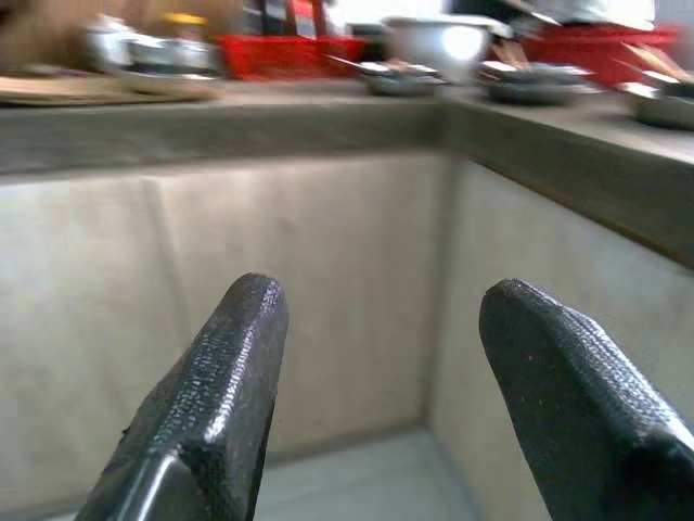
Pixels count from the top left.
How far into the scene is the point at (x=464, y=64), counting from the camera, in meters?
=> Around 0.884 meters
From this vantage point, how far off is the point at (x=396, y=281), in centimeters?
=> Around 84.6 centimeters
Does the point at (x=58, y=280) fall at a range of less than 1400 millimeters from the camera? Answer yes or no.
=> Yes
